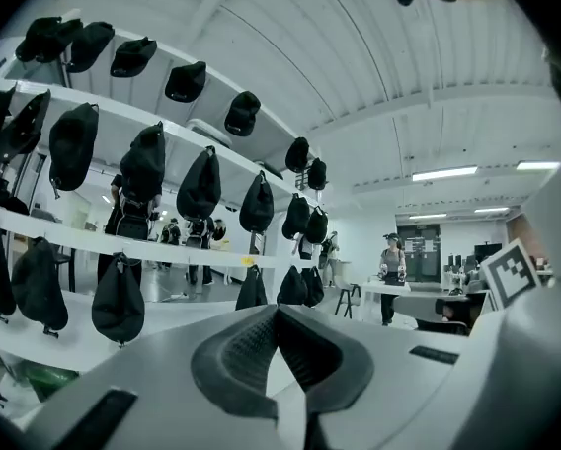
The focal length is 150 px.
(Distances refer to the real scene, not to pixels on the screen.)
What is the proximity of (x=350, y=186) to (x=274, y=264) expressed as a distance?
3.492 m

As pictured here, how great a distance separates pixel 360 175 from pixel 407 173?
1.014m

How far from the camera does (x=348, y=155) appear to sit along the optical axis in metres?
2.453

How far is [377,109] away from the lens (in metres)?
1.392

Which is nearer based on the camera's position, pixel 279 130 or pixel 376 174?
pixel 279 130

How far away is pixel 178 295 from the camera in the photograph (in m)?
1.808

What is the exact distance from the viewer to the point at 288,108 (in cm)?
172.2

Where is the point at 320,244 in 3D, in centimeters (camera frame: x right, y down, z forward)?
(27.8, 13.6, 101.9)

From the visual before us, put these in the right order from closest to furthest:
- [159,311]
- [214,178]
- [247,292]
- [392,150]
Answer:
[214,178] → [247,292] → [159,311] → [392,150]

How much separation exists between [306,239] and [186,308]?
933 mm

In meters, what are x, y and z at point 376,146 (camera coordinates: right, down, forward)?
(1.580, -1.290, 2.095)

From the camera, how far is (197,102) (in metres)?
0.677

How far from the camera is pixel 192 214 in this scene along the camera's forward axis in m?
0.428

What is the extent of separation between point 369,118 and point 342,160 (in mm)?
1147

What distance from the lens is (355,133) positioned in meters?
1.928

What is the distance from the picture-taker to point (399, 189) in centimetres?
288.5

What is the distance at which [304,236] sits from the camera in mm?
1026

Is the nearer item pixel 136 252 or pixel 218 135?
pixel 136 252

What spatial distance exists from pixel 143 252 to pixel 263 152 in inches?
43.09

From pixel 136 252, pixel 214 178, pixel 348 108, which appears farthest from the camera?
pixel 348 108

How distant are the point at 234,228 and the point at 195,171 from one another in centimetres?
336.2

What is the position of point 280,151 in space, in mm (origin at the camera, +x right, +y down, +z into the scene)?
(-1, -584, 1134)

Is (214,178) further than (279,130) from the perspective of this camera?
No
